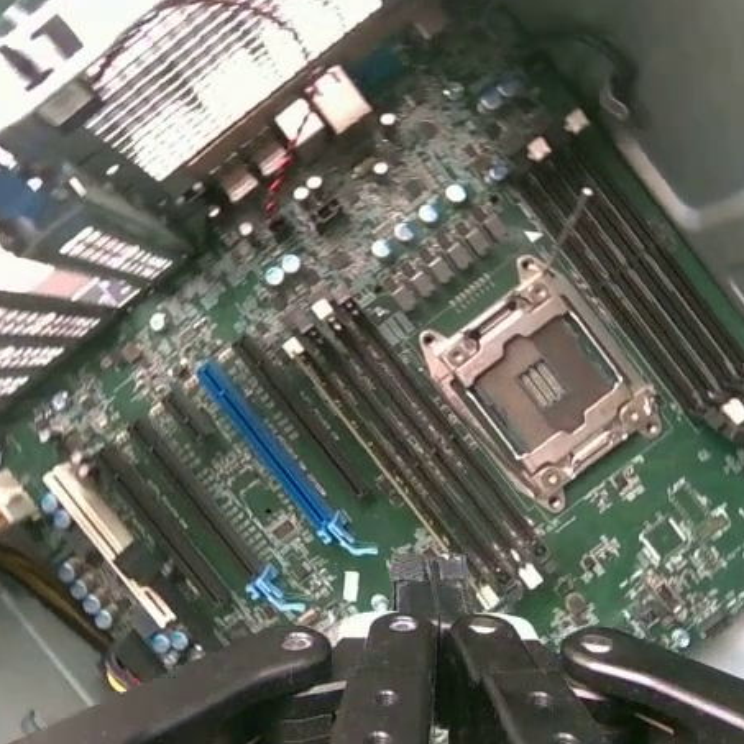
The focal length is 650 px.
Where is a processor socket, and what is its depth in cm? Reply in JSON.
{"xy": [537, 375], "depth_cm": 29.6}
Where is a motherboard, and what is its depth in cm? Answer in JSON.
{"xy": [442, 339], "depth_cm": 29.4}
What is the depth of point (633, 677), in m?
0.093
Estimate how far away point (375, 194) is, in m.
0.295
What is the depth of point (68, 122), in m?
0.164
